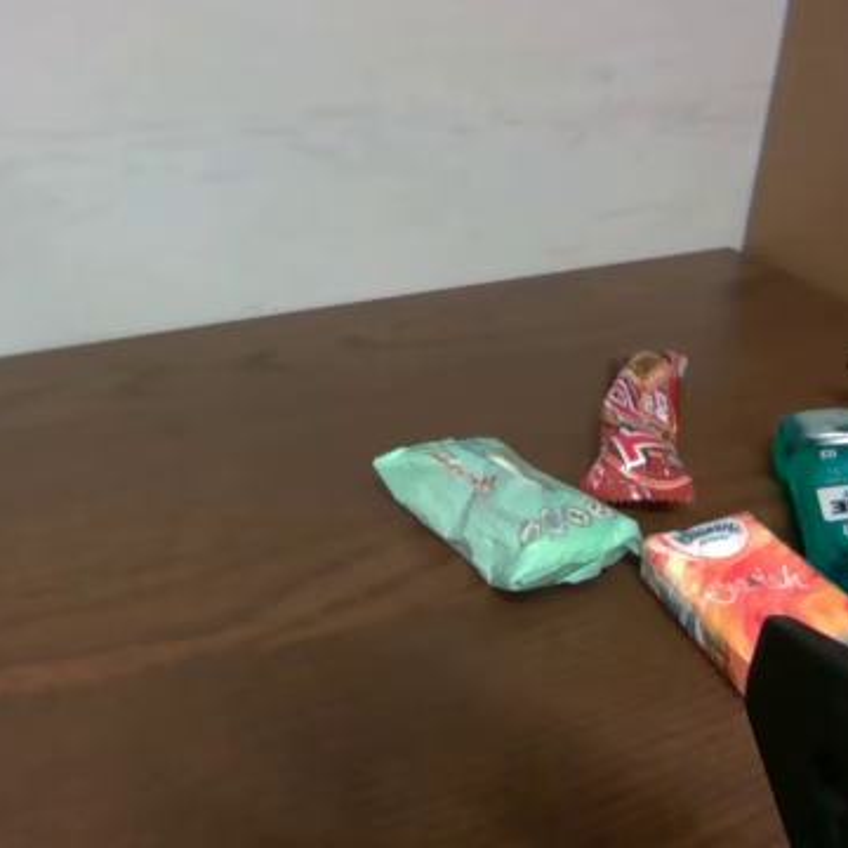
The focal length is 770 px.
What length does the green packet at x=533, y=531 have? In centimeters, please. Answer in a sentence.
The span of the green packet at x=533, y=531 along its longest direction is 11.4 centimeters.
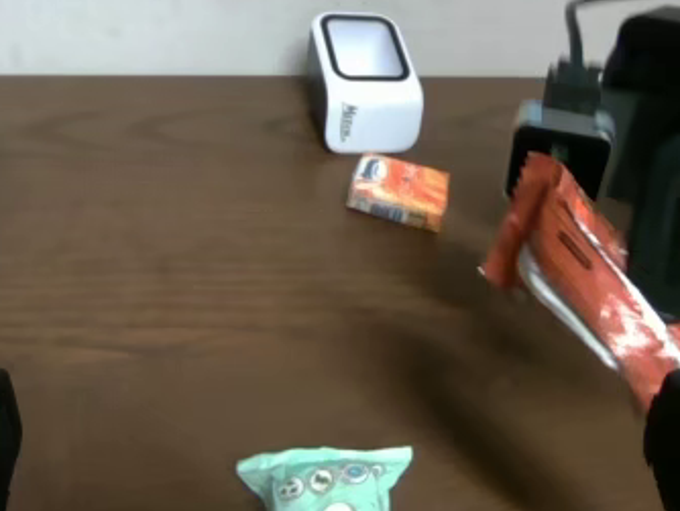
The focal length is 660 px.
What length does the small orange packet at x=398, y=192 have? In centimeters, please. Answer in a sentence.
The span of the small orange packet at x=398, y=192 along its longest direction is 7.5 centimeters.
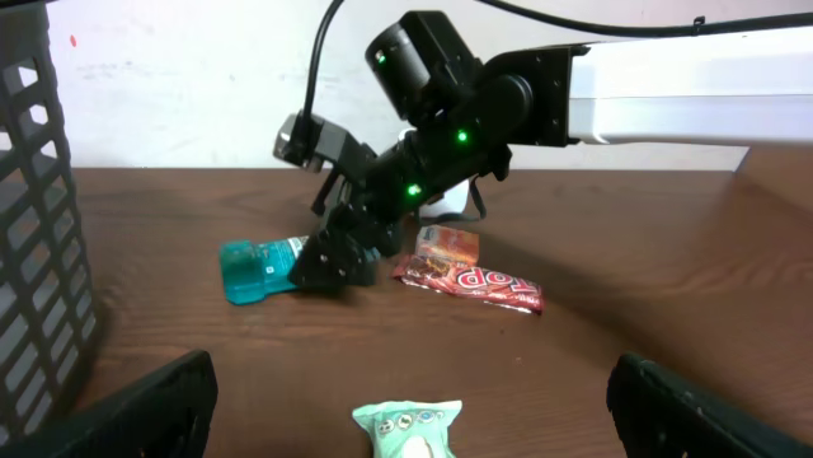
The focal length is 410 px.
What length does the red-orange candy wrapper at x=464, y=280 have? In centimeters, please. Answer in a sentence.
The span of the red-orange candy wrapper at x=464, y=280 along its longest direction is 16.8 centimeters.
